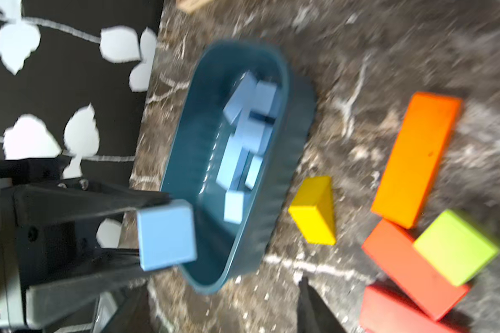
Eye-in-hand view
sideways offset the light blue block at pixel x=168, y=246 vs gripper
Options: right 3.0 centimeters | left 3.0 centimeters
left 3.0 centimeters
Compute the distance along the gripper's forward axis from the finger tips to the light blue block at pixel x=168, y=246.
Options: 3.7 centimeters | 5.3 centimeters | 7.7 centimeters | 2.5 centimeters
5.3 centimeters
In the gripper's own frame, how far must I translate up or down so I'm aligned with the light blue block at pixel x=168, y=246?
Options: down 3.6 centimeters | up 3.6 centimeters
down 3.6 centimeters
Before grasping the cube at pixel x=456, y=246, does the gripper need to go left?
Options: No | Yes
No
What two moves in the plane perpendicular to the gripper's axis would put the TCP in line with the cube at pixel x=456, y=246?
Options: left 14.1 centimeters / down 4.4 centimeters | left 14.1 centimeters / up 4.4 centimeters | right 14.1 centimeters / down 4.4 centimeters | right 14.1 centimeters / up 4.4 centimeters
right 14.1 centimeters / down 4.4 centimeters
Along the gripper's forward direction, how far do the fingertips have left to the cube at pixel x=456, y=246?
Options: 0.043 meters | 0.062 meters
0.062 meters
